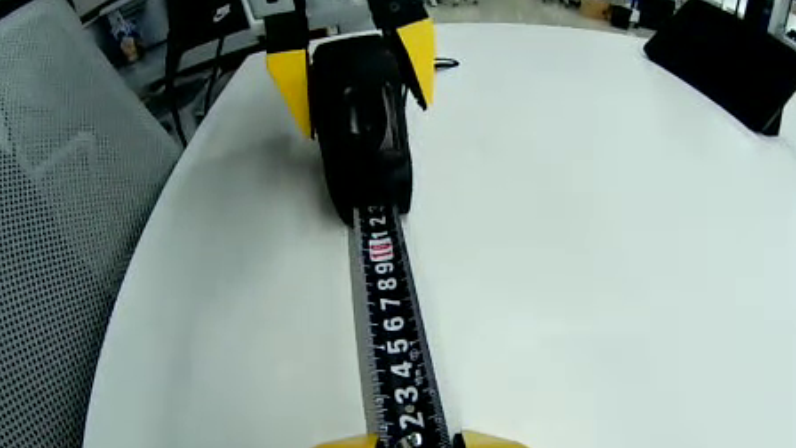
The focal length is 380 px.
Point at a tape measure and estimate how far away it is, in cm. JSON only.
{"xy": [404, 400], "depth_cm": 12.0}
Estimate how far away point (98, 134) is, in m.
0.195
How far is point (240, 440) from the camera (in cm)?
12.5
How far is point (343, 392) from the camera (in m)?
0.139
